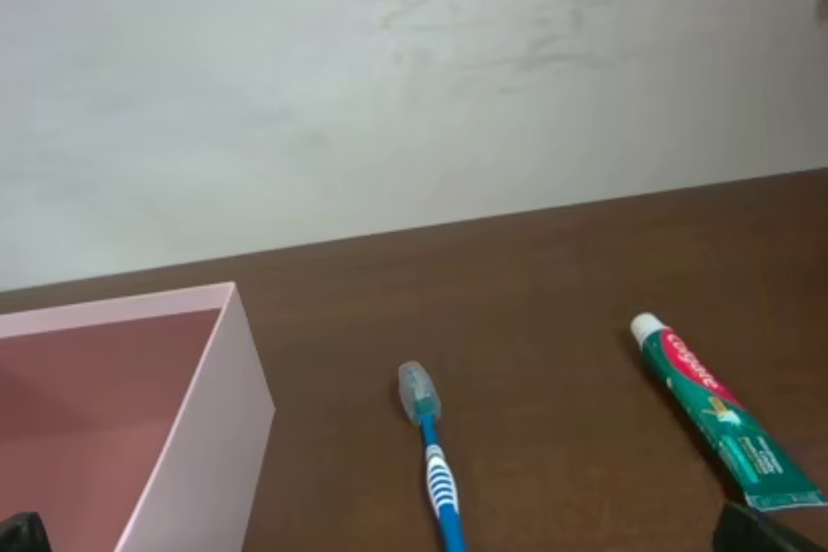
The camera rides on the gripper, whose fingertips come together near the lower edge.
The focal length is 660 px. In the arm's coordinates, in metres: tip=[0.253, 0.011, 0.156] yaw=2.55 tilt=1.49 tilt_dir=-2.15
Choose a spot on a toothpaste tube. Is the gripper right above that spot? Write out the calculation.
Toothpaste tube: at (776, 484)
Spot straight below the gripper: below the image
Offset right in the image ≈ 0.154 m
Offset up in the image ≈ 0.143 m
Image right, in the arm's axes = (cos(yaw), sin(yaw)) = (cos(2.55), sin(2.55)) = (-0.830, 0.558)
Image up, in the arm's axes = (-sin(yaw), cos(yaw)) = (-0.558, -0.830)
Move = offset right × image right + offset up × image up = 0.154 × (-0.830, 0.558) + 0.143 × (-0.558, -0.830) = (-0.208, -0.033) m
Goal = tip + move = (0.253, 0.011) + (-0.208, -0.033) = (0.045, -0.022) m
Length of the move = √((-0.208)² + (-0.033)²) = 0.211 m
Lined up (within 0.02 m)? 0.211 ≥ 0.02, so no
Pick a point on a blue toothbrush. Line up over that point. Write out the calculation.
Blue toothbrush: at (422, 403)
Spot straight below the gripper: below the image
Offset right in the image ≈ 0.005 m
Offset up in the image ≈ 0.226 m
Image right, in the arm's axes = (cos(yaw), sin(yaw)) = (cos(2.55), sin(2.55)) = (-0.830, 0.558)
Image up, in the arm's axes = (-sin(yaw), cos(yaw)) = (-0.558, -0.830)
Move = offset right × image right + offset up × image up = 0.005 × (-0.830, 0.558) + 0.226 × (-0.558, -0.830) = (-0.130, -0.185) m
Goal = tip + move = (0.253, 0.011) + (-0.130, -0.185) = (0.123, -0.174) m
Length of the move = √((-0.130)² + (-0.185)²) = 0.226 m
Lined up before moving (within 0.02 m)? 0.226 ≥ 0.02, so no
